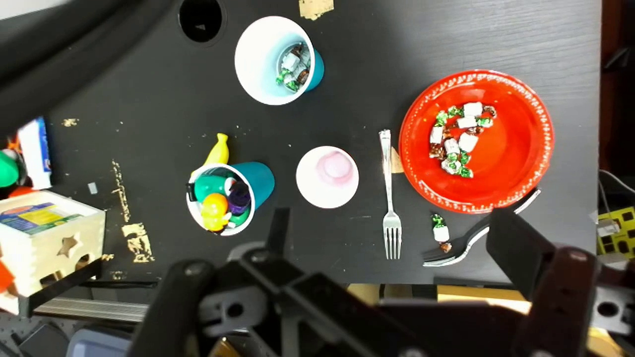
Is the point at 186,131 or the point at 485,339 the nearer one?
the point at 485,339

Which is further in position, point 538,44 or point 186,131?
point 186,131

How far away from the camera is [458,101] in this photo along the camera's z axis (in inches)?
18.68

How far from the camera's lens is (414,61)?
1.613ft

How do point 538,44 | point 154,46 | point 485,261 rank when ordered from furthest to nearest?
point 154,46 → point 485,261 → point 538,44

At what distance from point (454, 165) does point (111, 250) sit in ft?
2.080

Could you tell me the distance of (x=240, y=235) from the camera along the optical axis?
2.033 feet

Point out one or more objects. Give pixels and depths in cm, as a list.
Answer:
- single sweet [441, 232]: 53.1 cm
- flat fork [389, 198]: 53.7 cm
- tilted fork [468, 247]: 52.8 cm
- red cup [328, 178]: 52.9 cm
- similar blue cup [260, 183]: 51.9 cm
- red bowl [521, 154]: 46.5 cm

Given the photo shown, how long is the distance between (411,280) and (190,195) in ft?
1.148

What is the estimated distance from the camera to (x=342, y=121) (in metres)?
0.532

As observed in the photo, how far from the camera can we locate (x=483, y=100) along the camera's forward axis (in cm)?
46.9

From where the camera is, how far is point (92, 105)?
63.5 cm

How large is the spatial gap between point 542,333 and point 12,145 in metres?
0.867

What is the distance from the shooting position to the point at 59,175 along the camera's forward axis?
0.689 m

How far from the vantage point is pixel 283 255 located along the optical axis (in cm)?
12.6

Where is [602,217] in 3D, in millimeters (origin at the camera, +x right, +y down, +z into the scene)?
(848, 117, 1097)

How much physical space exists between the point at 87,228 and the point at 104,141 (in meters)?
0.159

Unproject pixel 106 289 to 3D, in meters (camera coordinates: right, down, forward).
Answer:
(-0.420, 0.218, 0.718)
